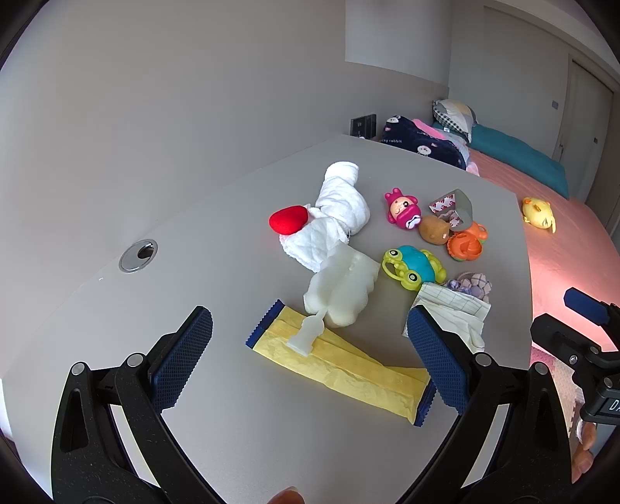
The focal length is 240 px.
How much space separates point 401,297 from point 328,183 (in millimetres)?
160

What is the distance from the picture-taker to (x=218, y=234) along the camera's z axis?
0.290 m

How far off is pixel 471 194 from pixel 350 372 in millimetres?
410

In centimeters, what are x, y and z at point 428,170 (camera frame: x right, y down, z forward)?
(24.7, -16.7, 44.8)

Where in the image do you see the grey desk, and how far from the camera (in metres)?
[217,248], 0.270 metres

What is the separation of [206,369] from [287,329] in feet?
0.253

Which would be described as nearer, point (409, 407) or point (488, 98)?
point (409, 407)

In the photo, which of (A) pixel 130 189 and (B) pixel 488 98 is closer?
(A) pixel 130 189

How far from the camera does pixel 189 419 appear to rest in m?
0.130

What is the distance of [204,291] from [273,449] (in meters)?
0.163

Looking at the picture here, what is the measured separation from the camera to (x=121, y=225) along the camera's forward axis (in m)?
0.253

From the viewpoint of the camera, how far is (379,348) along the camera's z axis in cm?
18.1

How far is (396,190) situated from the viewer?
12.12 inches

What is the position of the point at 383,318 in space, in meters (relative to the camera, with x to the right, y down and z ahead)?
(0.063, 0.062, 0.202)

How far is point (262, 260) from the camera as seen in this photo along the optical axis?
0.842ft

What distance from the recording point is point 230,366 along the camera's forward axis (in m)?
0.168

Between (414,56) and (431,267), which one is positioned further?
(414,56)

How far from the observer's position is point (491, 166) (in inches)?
49.56
